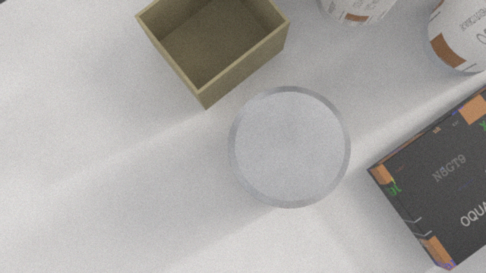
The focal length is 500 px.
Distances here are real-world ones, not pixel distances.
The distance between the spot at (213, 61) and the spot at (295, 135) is 148 mm.
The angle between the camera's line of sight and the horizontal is 84 deg.
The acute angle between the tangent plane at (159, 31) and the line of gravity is 0 deg.
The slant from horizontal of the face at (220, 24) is 0 deg.
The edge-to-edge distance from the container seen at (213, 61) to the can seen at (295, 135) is 31 mm.
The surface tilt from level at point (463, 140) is 0 deg.
